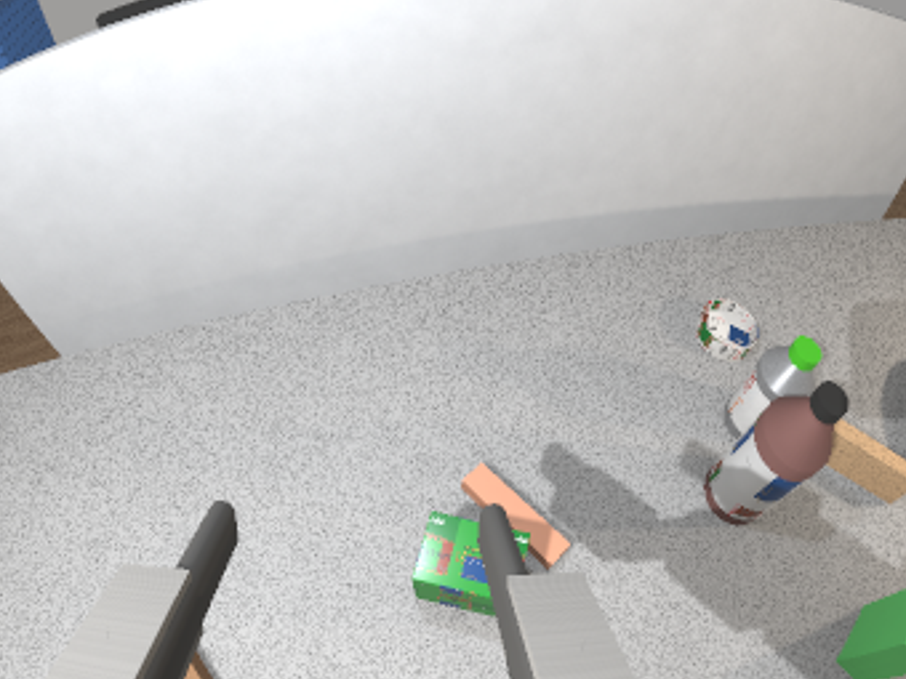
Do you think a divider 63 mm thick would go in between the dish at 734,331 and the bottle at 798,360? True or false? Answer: False
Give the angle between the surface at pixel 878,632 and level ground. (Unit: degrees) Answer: 90
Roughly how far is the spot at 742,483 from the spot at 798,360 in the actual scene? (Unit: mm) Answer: 119
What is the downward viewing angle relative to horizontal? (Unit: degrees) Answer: 53
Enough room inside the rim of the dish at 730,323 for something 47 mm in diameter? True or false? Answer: True
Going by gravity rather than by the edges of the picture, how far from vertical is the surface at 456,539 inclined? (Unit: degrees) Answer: 90
